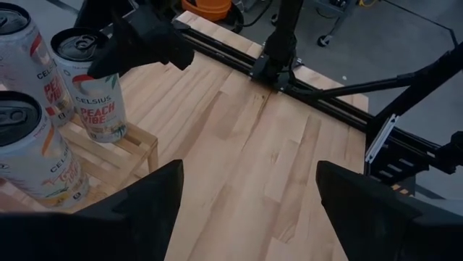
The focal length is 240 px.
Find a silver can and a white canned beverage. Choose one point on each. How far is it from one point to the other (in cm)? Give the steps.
Silver can: pixel (77, 43), depth ≈ 23.8 cm
White canned beverage: pixel (39, 163), depth ≈ 20.1 cm
Difference across the image ≈ 11.9 cm
Depth difference = 23.8 - 20.1 = 3.7 cm
Straight-line distance = √(difference across the image² + depth difference²) = √(11.9² + 3.7²) = 12.5 cm
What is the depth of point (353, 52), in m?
2.678
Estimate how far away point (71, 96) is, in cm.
26.1
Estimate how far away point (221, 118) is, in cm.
64.7
